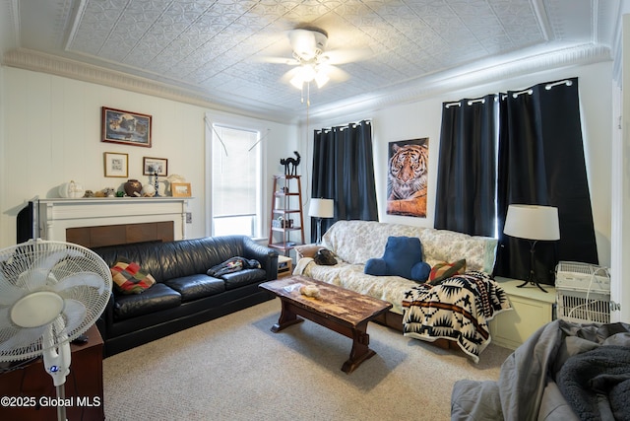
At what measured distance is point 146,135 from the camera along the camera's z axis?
12.2 ft

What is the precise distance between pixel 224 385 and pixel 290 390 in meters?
0.49

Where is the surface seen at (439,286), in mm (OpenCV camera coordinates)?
(1148, 698, 2748)

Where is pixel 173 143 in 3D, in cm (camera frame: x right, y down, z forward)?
(-189, -89, 398)

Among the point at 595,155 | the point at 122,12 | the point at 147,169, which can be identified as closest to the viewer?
the point at 122,12

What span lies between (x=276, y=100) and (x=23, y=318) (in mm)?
3903

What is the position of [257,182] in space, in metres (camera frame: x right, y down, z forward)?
(-0.96, -0.46, 4.98)

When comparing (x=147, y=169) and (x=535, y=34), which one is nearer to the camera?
(x=535, y=34)

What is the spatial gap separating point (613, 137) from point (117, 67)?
454 centimetres

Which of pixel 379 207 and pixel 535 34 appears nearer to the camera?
pixel 535 34

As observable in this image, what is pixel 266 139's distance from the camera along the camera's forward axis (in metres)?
5.01

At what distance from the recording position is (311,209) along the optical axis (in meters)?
4.65

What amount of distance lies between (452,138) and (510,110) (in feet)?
2.07

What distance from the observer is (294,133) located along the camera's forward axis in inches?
216

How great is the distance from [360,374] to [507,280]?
185 cm

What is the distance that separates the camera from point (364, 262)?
4.01 metres

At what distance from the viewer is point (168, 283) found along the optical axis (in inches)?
129

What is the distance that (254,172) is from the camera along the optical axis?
16.2 feet

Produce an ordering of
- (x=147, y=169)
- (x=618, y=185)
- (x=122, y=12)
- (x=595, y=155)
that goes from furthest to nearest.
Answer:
(x=147, y=169) → (x=595, y=155) → (x=122, y=12) → (x=618, y=185)

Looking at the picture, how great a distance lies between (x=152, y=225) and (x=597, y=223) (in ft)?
15.3

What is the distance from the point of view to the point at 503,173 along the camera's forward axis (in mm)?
3168

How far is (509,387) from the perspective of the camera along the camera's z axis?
104cm

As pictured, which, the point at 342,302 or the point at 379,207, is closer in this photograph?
the point at 342,302
